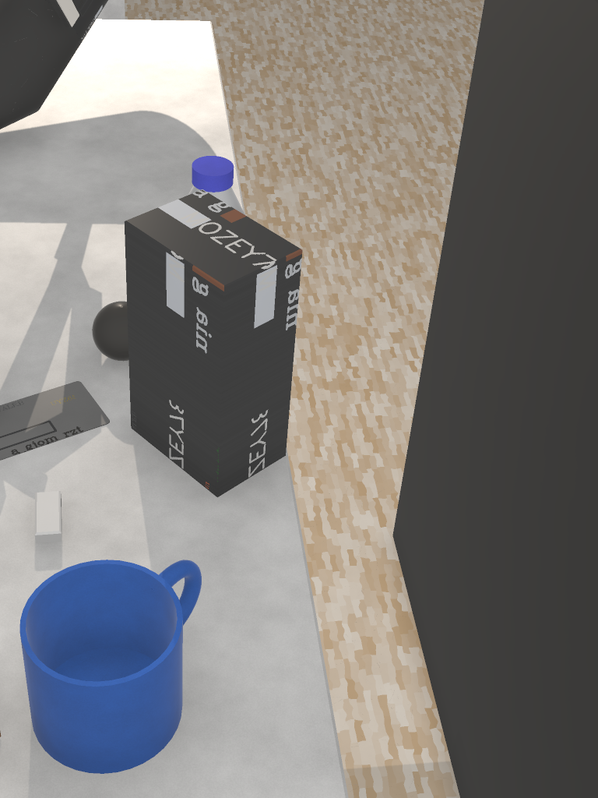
- So which is further, point (331,552) or the box at (211,337)? Answer in JSON.
- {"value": "point (331,552)"}
- Could you work out the distance between the box at (211,337) and point (431,22)? I need it in centimetres. Answer in JSON.
- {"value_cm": 345.2}
- Estimate the real-world distance between point (331,552) and point (110,329). I need it in centimetres. Answer in JSON.
- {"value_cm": 122.0}
- Taking point (58,535) as the reference, how far behind it is point (110,329) in depth? I need it in centimetres. Answer in JSON.
- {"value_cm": 12.1}
- Please tell me the depth of point (30,439) as seen from the camera. I need it in centimetres. Answer in JSON.
- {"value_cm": 81.6}
- Estimate the distance between the camera and the mug at (106,644). I need it in centimetres. Answer in JSON.
- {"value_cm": 67.6}
